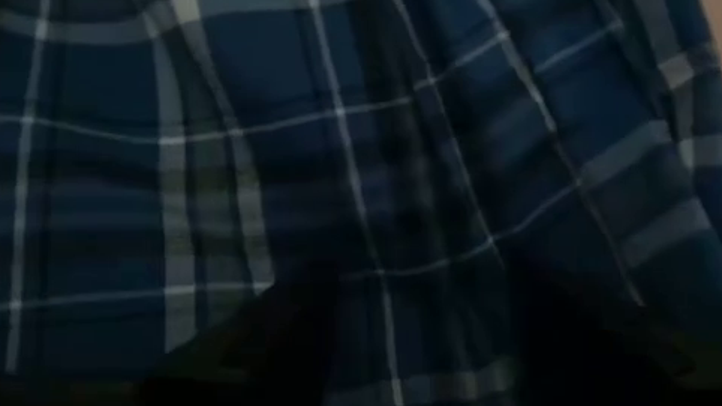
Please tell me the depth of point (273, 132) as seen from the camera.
Maybe 0.118 m.

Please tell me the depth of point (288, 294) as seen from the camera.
Maybe 0.084 m.

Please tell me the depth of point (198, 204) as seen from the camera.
Maybe 0.120 m.

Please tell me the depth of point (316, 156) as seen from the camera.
Maybe 0.116 m.

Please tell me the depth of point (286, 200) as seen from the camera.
Maybe 0.117 m.

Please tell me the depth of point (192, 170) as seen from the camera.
Maybe 0.122 m.

